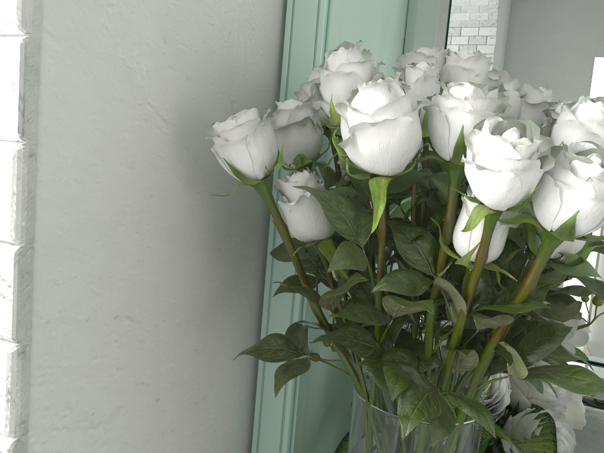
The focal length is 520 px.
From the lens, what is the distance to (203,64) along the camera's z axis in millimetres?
506

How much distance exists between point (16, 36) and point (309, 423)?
2.05 ft

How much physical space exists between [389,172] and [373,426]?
0.26m

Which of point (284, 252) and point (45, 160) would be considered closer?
point (45, 160)

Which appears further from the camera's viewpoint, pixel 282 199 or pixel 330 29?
pixel 330 29

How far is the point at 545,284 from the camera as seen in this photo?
1.36 feet

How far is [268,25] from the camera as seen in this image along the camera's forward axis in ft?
2.03

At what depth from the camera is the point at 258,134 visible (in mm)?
420

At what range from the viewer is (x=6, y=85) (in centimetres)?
33

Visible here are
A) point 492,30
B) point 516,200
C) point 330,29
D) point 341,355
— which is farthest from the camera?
point 492,30

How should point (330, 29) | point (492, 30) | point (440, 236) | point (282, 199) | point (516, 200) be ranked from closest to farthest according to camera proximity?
1. point (516, 200)
2. point (440, 236)
3. point (282, 199)
4. point (330, 29)
5. point (492, 30)

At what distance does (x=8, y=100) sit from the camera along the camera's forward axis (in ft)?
1.09

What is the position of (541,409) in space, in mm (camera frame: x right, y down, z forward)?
(301, 258, 659)

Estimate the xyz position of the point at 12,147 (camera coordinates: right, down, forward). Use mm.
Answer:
(-185, -36, 334)

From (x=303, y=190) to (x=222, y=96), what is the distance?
0.54ft

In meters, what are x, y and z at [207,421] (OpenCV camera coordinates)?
(-0.11, 0.25, 0.59)

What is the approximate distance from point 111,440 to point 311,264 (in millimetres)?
244

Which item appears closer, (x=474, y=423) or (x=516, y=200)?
(x=516, y=200)

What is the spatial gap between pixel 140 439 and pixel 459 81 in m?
0.43

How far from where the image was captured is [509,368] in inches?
16.4

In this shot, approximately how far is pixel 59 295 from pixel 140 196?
0.35ft

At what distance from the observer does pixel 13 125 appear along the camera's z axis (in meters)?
0.33

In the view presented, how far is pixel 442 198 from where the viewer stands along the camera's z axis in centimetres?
47
